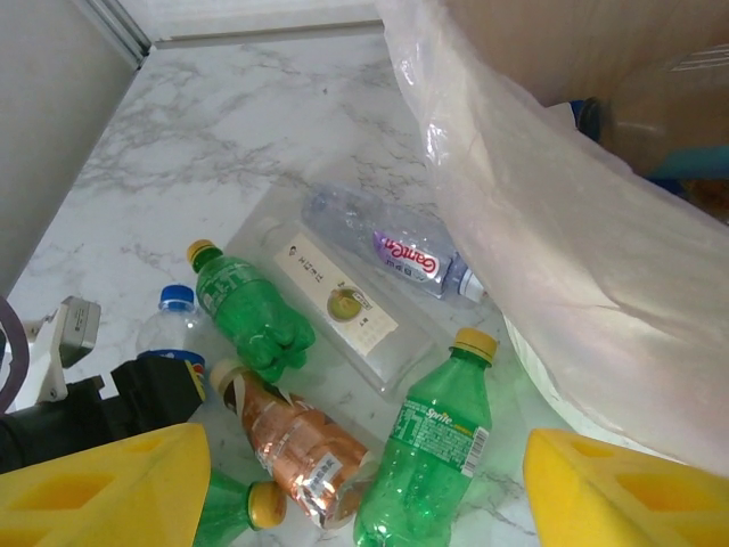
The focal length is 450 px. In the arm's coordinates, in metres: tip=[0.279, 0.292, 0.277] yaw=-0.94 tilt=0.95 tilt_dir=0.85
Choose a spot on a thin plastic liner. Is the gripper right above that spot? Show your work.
Thin plastic liner: at (606, 268)
Where the gripper would land: (478, 494)
Offset right in the picture ≈ 0.045 m
Offset up in the picture ≈ 0.019 m
Picture right, in the arm's axes = (cos(yaw), sin(yaw)) = (cos(-0.94), sin(-0.94)) = (0.590, -0.808)
Picture up, in the arm's axes = (-sin(yaw), cos(yaw)) = (0.808, 0.590)
Move = offset right * picture right + offset up * picture up = 0.045 * (0.590, -0.808) + 0.019 * (0.808, 0.590) = (0.042, -0.025) m
Goal = tip + move = (0.279, 0.292) + (0.042, -0.025) = (0.321, 0.267) m
Length of the move = sqrt(0.042^2 + (-0.025)^2) = 0.049 m
Lined up (within 0.02 m)? 0.049 >= 0.02, so no
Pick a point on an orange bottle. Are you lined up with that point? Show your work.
Orange bottle: at (314, 460)
Where the gripper would land: (478, 494)
Offset right in the picture ≈ -0.098 m
Offset up in the picture ≈ 0.018 m
Picture right, in the arm's axes = (cos(yaw), sin(yaw)) = (cos(-0.94), sin(-0.94)) = (0.590, -0.808)
Picture up, in the arm's axes = (-sin(yaw), cos(yaw)) = (0.808, 0.590)
Move = offset right * picture right + offset up * picture up = -0.098 * (0.590, -0.808) + 0.018 * (0.808, 0.590) = (-0.043, 0.090) m
Goal = tip + move = (0.279, 0.292) + (-0.043, 0.090) = (0.236, 0.382) m
Length of the move = sqrt((-0.043)^2 + 0.090^2) = 0.100 m
Lined up (within 0.02 m)? 0.100 >= 0.02, so no
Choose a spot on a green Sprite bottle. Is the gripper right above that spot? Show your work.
Green Sprite bottle: at (236, 507)
Where the gripper would land: (478, 494)
Offset right in the picture ≈ -0.166 m
Offset up in the picture ≈ -0.010 m
Picture right, in the arm's axes = (cos(yaw), sin(yaw)) = (cos(-0.94), sin(-0.94)) = (0.590, -0.808)
Picture up, in the arm's axes = (-sin(yaw), cos(yaw)) = (0.808, 0.590)
Move = offset right * picture right + offset up * picture up = -0.166 * (0.590, -0.808) + (-0.010) * (0.808, 0.590) = (-0.106, 0.128) m
Goal = tip + move = (0.279, 0.292) + (-0.106, 0.128) = (0.173, 0.420) m
Length of the move = sqrt((-0.106)^2 + 0.128^2) = 0.166 m
Lined up (within 0.02 m)? 0.166 >= 0.02, so no
